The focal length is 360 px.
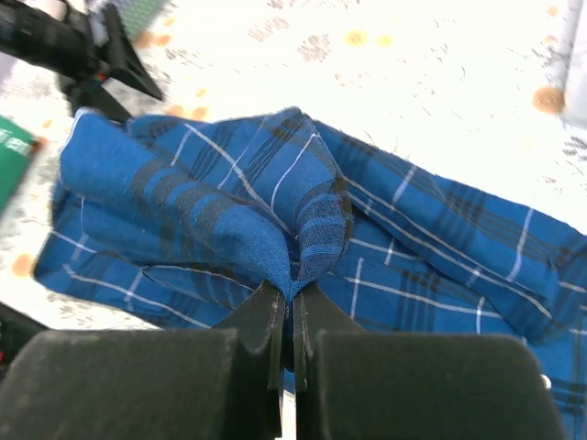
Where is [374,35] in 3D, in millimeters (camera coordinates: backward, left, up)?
(-506, -114, 267)

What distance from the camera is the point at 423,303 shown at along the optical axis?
1.183 ft

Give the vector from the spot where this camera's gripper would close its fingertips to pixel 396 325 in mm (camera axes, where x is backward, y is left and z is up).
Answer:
(-211, -105, -83)

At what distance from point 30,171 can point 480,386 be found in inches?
27.05

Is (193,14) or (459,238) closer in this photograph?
(459,238)

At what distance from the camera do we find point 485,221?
37.2cm

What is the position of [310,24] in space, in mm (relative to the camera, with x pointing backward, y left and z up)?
(-536, -25, 299)

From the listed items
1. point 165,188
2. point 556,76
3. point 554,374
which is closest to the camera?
point 165,188

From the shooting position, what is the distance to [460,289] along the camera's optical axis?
1.200ft

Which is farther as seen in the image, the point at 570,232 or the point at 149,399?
the point at 570,232

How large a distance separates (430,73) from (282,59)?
0.210 metres

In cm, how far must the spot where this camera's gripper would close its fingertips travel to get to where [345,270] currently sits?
24.0

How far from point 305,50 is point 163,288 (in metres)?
0.383

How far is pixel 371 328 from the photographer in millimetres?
372

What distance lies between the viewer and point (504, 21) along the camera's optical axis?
47.0 centimetres

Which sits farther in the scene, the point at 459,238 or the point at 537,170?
the point at 537,170

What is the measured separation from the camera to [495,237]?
0.358 metres

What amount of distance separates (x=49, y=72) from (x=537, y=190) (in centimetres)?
76.7

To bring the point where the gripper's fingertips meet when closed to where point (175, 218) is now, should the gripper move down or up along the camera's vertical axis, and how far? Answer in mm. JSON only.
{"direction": "up", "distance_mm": 21}

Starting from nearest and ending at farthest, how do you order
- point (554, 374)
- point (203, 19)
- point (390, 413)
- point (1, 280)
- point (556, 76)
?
1. point (390, 413)
2. point (554, 374)
3. point (556, 76)
4. point (1, 280)
5. point (203, 19)

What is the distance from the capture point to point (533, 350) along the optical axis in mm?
326

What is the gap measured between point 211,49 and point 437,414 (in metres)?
0.623

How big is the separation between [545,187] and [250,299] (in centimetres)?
41.6

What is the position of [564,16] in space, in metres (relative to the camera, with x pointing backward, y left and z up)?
(-0.454, -0.344, 0.264)

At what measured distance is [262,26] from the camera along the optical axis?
55.5 cm

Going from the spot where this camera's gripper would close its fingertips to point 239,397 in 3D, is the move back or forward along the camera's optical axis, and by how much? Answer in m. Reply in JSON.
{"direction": "back", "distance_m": 0.106}

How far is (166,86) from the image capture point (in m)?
0.556
